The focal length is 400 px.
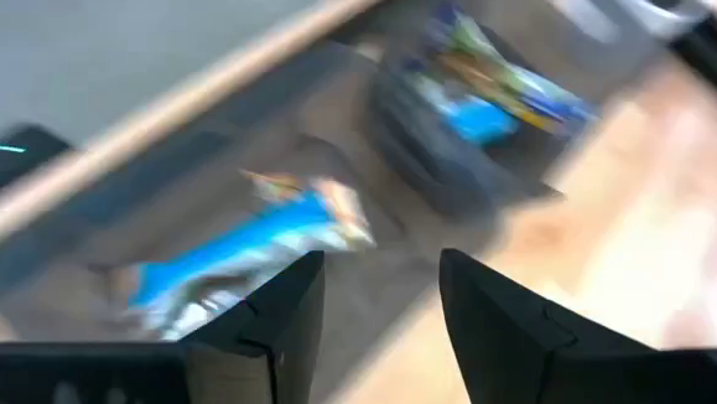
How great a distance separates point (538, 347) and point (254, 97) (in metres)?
0.24

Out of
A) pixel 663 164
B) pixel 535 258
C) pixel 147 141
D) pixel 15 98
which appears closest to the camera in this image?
pixel 147 141

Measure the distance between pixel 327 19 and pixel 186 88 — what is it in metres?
0.12

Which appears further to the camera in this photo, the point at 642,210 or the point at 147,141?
the point at 642,210

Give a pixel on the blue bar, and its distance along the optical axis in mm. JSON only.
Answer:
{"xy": [240, 252], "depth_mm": 199}

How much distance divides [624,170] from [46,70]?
4.564 ft

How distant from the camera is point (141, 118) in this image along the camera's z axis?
0.25m

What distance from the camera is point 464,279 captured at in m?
0.09

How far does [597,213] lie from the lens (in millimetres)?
328

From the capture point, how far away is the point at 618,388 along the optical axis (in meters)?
0.05

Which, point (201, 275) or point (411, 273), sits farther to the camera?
point (411, 273)

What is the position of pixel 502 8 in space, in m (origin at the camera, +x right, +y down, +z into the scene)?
(0.127, -0.171, 0.354)

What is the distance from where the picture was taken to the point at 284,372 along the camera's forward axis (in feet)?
0.21

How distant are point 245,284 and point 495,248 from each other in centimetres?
18.1

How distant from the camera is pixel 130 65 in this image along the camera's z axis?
3.867ft

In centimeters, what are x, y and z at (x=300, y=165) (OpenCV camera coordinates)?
(-4.0, -2.5, 27.1)

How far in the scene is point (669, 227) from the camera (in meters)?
0.34

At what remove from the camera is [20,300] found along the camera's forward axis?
201 mm
